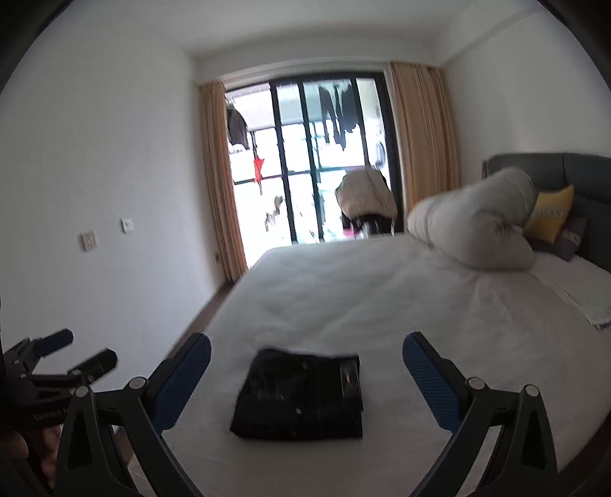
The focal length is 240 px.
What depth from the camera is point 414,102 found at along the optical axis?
2.056m

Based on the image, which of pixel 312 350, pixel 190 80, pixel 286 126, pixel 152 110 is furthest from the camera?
pixel 286 126

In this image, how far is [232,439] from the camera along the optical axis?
36.5cm

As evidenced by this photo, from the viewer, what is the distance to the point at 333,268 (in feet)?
4.075

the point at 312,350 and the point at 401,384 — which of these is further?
the point at 312,350

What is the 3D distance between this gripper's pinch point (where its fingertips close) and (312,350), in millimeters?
555

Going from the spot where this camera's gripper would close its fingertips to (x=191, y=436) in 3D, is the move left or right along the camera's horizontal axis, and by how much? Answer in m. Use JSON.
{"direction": "left", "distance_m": 0.246}

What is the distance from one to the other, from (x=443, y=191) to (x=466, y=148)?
0.647 metres

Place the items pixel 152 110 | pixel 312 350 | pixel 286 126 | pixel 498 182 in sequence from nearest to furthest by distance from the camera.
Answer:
pixel 312 350 < pixel 498 182 < pixel 152 110 < pixel 286 126

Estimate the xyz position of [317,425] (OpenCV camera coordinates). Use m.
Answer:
(0.024, 0.309, 0.372)

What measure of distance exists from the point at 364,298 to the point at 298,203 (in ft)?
7.413

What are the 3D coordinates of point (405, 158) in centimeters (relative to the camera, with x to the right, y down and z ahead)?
(116.0, -119.9, 233.9)

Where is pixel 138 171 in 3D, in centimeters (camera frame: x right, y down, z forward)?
(-114.8, -62.9, 123.1)

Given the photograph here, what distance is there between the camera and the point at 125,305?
1.141 metres

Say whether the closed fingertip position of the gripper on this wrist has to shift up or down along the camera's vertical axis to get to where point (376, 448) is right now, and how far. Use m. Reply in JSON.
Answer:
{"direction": "down", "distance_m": 0.309}

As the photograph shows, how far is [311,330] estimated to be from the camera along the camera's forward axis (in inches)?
29.17

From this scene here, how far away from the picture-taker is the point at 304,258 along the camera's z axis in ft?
4.842

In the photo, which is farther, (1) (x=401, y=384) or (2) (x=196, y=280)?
(2) (x=196, y=280)

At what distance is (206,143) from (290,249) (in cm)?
158.9

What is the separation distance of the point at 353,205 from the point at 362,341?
75.72 inches

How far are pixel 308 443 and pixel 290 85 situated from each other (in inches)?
130.24

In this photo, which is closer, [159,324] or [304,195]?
[159,324]

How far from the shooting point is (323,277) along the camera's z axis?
3.745ft

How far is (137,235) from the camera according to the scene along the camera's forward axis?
127.4 centimetres

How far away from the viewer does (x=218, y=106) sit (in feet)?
6.715

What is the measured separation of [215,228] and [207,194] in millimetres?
402

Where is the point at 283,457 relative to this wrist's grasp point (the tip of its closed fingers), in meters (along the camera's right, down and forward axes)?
(-0.041, 0.327, 0.199)
